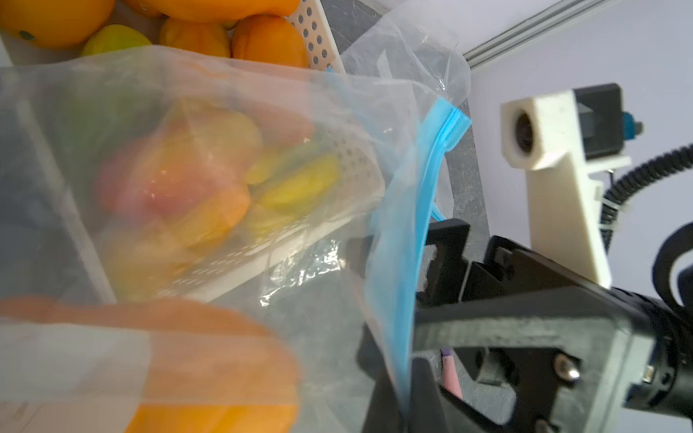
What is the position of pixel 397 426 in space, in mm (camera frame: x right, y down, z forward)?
(11, 41, 73)

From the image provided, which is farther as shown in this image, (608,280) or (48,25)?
(48,25)

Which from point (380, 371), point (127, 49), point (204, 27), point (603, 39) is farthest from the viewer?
point (603, 39)

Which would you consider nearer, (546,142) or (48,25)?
(546,142)

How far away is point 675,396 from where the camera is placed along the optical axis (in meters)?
0.14

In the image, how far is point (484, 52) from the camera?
746 mm

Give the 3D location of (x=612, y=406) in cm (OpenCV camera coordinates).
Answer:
(7.7, 5.1, 9.1)

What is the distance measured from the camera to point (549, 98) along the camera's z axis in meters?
0.12

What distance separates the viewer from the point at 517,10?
2.094 ft

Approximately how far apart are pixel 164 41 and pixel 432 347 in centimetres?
30.5

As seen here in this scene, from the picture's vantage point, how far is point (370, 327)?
0.319ft

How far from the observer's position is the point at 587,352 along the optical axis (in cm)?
9.2

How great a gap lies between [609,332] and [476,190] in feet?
2.14

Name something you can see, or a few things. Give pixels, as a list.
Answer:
- blue zipper strip [423,175]

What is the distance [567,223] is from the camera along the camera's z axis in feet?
0.46

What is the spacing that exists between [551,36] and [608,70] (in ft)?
0.46

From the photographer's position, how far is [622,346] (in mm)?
90
